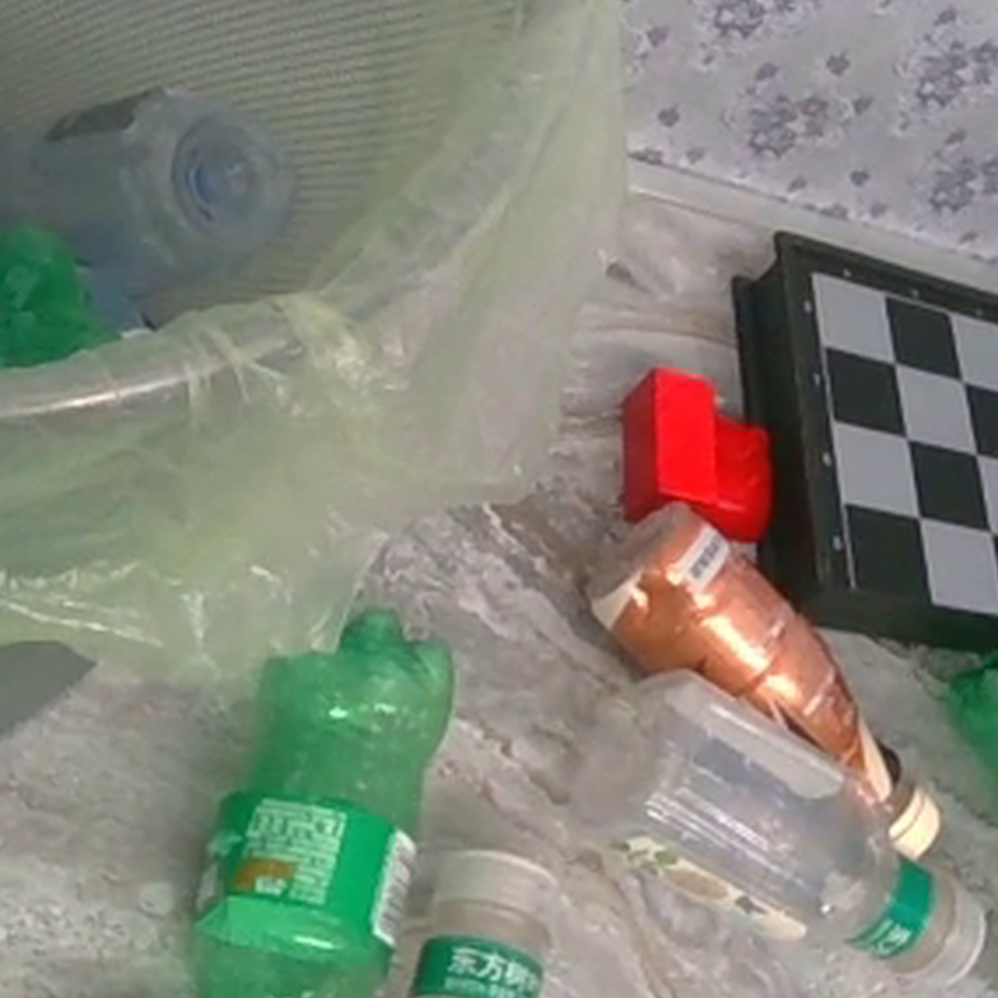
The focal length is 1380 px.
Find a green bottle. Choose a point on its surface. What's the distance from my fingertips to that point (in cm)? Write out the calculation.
Where the fingertips would meet: at (656, 935), depth ≈ 9.3 cm
Green bottle: at (313, 852), depth ≈ 39.3 cm
Ahead = object depth - fingertip depth = 39.3 - 9.3 = 30.0 cm
Right of the fingertips ≈ -9.4 cm
Down from the fingertips ≈ 8.9 cm
Total distance = sqrt(ahead^2 + right^2 + down^2) = sqrt(30.0^2 + (-9.4)^2 + 8.9^2) = 32.7 cm
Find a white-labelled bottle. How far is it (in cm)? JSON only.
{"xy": [726, 803], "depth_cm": 46.1}
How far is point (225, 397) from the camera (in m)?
0.20
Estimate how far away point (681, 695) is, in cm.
47.2
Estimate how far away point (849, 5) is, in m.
0.63
